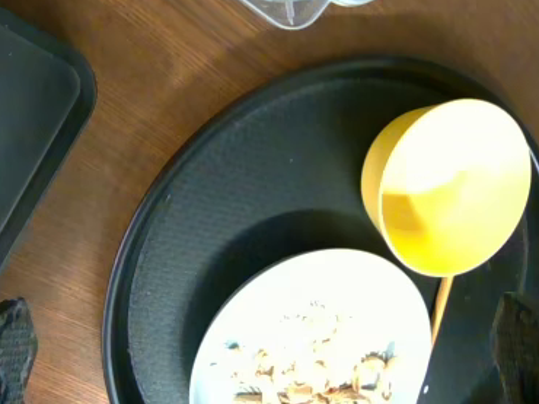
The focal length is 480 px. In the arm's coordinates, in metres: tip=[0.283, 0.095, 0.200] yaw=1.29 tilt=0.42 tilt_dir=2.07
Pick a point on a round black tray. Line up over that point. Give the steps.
Round black tray: at (252, 202)
Spot straight below the gripper: (161, 153)
Offset right in the picture ≈ 0.059 m
Offset up in the picture ≈ -0.035 m
Picture right, in the arm's axes = (cos(yaw), sin(yaw)) = (cos(1.29), sin(1.29)) = (0.277, 0.961)
Picture up, in the arm's axes = (-sin(yaw), cos(yaw)) = (-0.961, 0.277)
Move = offset right · picture right + offset up · picture up = 0.059 · (0.277, 0.961) + (-0.035) · (-0.961, 0.277) = (0.050, 0.047) m
Goal = tip + move = (0.283, 0.095) + (0.050, 0.047) = (0.333, 0.142) m
Length of the move = √(0.050² + 0.047²) = 0.069 m
Lined up before moving (within 0.02 m)? 0.069 ≥ 0.02, so no
